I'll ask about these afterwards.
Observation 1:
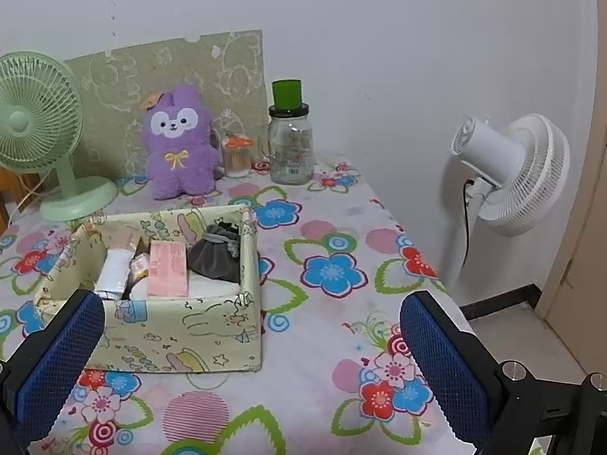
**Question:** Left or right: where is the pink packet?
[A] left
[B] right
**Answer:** A

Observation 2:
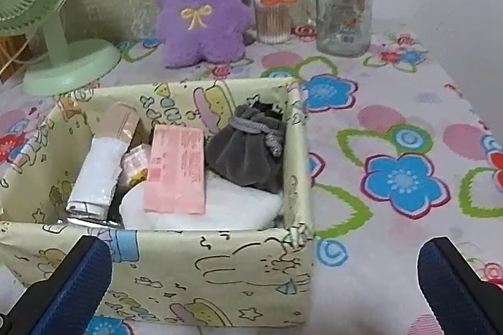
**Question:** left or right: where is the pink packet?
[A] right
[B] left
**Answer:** B

